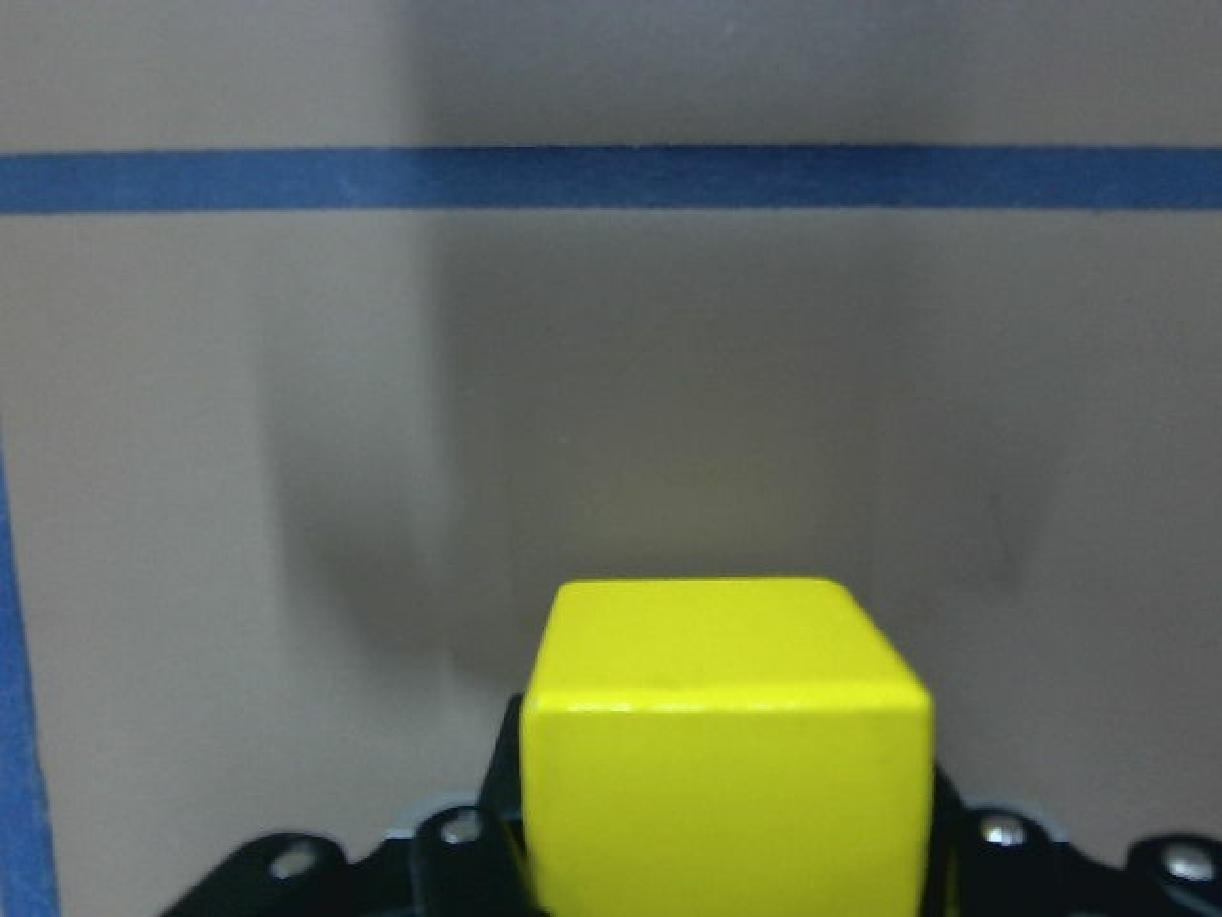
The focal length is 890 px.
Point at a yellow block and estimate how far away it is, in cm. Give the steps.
Position in the image: (728, 734)
Opposite edges: (522, 747), (930, 747)
Span in the image = 930 - 522 = 408 px
Real span ~ 5.1 cm
Distance = focal length * real span / span in the image = 890 * 5.1 / 408 = 11.1 cm
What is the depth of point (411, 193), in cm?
15.0
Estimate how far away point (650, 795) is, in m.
0.111
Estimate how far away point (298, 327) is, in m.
0.154
